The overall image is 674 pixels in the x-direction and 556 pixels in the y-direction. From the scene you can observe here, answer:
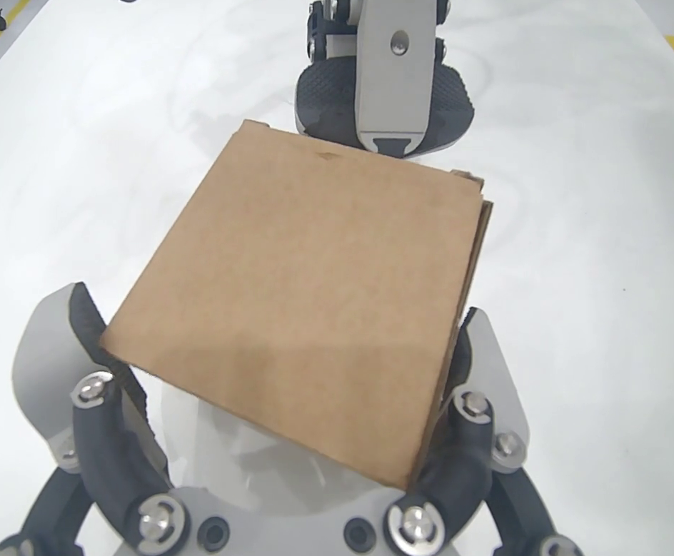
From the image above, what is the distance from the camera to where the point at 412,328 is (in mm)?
90

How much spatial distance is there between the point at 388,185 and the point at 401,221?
0.013m

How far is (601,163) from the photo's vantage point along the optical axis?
22.5 centimetres

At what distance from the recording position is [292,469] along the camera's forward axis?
135 millimetres

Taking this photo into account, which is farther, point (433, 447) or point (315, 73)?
point (315, 73)

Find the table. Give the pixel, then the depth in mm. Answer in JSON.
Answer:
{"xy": [570, 268], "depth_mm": 188}

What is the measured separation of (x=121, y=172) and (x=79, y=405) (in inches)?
7.72

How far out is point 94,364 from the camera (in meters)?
0.075

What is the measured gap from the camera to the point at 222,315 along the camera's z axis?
8.4cm

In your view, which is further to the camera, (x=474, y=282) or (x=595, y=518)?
(x=474, y=282)

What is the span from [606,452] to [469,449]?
0.115m

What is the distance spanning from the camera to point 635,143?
0.235 meters

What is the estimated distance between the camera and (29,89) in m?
0.254

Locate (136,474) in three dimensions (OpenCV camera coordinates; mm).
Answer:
(-39, 39, 60)

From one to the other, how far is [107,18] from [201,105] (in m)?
0.188

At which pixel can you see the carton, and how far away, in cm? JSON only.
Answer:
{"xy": [297, 283], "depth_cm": 9.1}

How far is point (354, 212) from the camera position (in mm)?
102

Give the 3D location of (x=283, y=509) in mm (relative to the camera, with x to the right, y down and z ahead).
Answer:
(-21, 92, 128)

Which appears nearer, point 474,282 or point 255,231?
point 255,231
